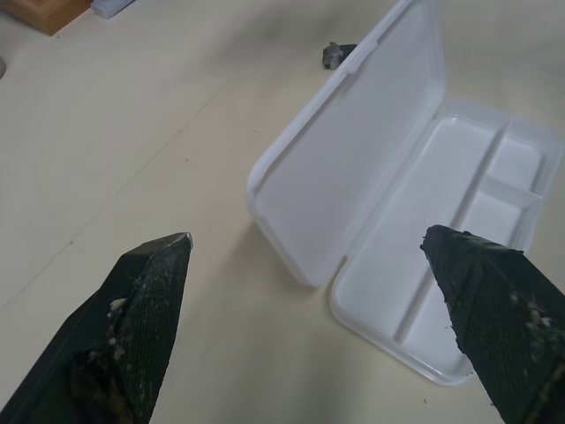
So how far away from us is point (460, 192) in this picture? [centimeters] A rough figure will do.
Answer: ~24 cm
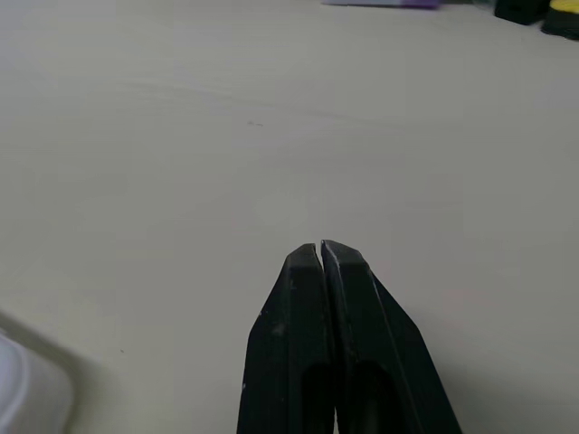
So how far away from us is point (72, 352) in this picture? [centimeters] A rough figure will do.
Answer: ~12 cm
